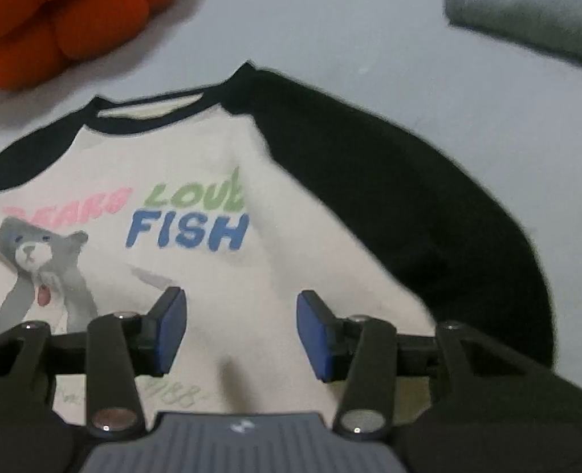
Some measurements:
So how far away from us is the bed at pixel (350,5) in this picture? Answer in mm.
~383 millimeters

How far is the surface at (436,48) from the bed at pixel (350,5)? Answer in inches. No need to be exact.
~5 inches

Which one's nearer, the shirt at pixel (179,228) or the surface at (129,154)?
The shirt at pixel (179,228)

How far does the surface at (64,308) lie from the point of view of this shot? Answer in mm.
~207 millimeters

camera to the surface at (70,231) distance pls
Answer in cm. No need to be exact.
~24 centimeters

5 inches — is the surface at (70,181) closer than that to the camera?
No

